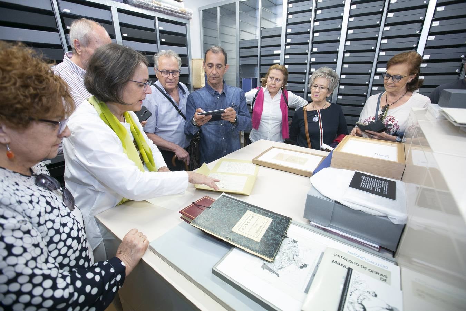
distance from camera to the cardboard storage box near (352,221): 76.0 cm
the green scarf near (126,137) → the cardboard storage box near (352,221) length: 87.6 cm
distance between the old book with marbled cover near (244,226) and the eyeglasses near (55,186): 58.6 cm
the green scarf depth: 101.1 cm
